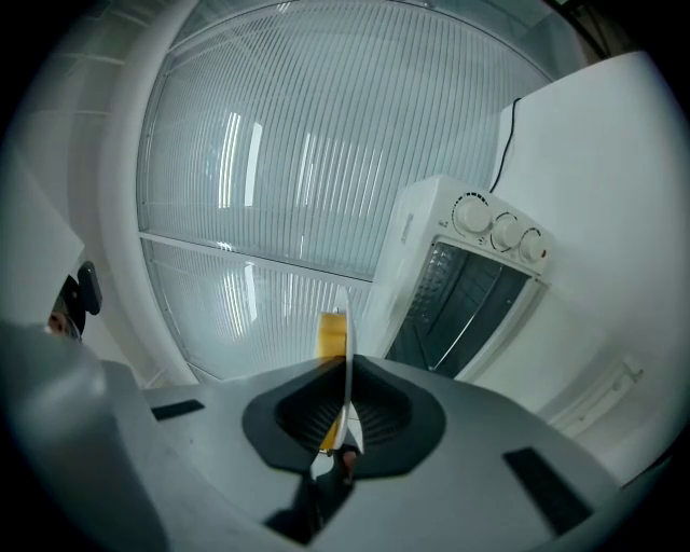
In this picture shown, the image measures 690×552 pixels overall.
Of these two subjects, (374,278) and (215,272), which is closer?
(374,278)

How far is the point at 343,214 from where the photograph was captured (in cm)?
45.5

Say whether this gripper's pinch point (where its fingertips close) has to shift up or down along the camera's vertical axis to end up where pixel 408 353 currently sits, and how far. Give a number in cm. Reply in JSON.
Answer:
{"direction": "down", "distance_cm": 16.3}

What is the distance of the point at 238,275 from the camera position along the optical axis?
563 mm

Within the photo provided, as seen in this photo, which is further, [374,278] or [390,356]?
[374,278]

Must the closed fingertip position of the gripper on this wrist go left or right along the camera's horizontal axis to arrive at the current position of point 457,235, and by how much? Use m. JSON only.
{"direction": "right", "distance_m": 0.139}

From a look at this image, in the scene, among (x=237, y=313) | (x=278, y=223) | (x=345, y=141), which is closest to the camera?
(x=345, y=141)

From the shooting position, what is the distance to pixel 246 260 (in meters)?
0.523

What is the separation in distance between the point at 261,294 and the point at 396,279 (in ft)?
1.757

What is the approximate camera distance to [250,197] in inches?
17.78

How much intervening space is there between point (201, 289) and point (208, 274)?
0.418 ft

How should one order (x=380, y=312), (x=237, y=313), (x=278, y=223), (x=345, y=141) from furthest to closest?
(x=237, y=313) → (x=278, y=223) → (x=345, y=141) → (x=380, y=312)

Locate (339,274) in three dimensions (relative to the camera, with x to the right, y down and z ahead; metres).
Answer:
(-0.026, -0.001, 0.515)

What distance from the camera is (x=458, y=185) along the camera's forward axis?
0.489ft

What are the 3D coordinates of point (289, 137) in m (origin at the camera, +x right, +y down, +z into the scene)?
(-0.168, -0.397, 0.375)

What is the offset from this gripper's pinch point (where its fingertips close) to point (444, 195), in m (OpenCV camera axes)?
(0.116, -0.142, 0.050)

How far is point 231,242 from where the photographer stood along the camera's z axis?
51.5 centimetres

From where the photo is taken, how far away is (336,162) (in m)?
0.399

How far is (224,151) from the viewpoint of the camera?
1.276 feet

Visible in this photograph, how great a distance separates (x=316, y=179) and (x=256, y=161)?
0.209 metres

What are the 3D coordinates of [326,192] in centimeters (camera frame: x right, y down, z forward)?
(-6.1, -23.6, 43.6)

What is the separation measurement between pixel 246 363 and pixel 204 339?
12.49 inches

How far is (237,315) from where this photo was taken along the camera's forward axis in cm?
65.0

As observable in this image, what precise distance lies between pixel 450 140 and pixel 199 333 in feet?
4.818

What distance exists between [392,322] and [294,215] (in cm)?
41.0

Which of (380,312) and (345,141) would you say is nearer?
(380,312)

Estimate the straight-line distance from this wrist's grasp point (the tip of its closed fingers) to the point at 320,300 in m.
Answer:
0.472
